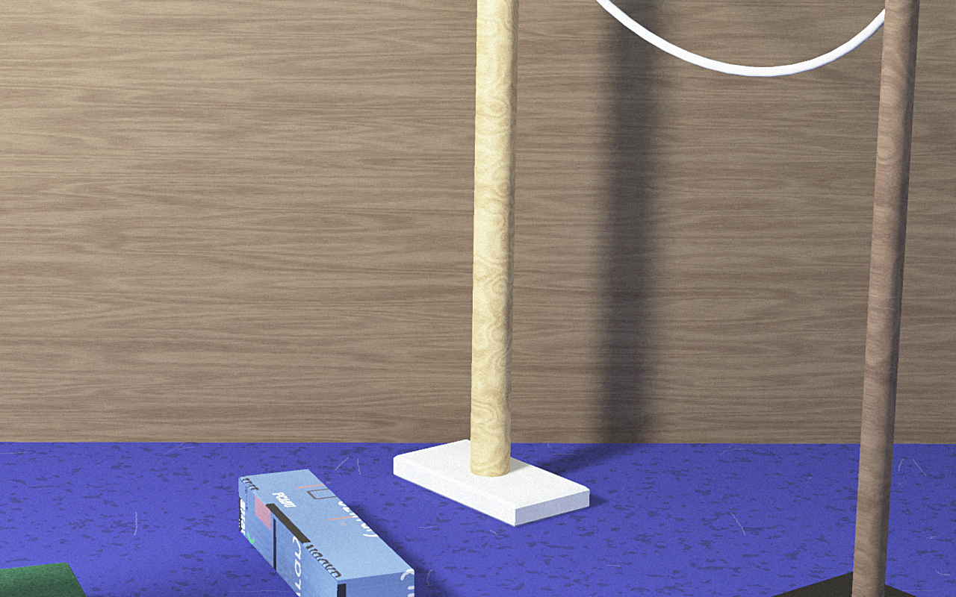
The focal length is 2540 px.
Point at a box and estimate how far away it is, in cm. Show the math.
Position in the image: (317, 539)
Edge pixels: (284, 580), (351, 510)
Apparent span = √((351 − 284)² + (580 − 510)²) = 97 px
True span ≈ 5.8 cm
Depth = focal length × true span / apparent span = 2540 × 5.8 / 97 = 151.9 cm
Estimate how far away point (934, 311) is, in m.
1.750
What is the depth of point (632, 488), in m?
1.672
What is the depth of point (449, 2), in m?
1.682
